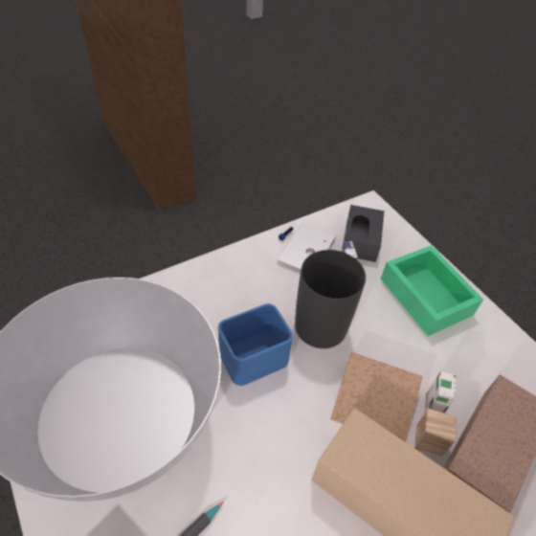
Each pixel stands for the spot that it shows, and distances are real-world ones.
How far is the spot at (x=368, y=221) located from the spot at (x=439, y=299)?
6.7 inches
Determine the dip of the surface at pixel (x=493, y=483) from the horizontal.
0 degrees
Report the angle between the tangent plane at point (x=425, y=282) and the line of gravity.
90 degrees
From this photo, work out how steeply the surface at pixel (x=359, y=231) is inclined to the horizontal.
0 degrees
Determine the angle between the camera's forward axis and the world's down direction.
41 degrees
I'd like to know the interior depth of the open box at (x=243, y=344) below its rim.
2.4 inches
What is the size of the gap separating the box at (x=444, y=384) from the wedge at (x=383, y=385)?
0.5 inches
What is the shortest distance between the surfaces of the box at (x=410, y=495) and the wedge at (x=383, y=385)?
0.3 inches
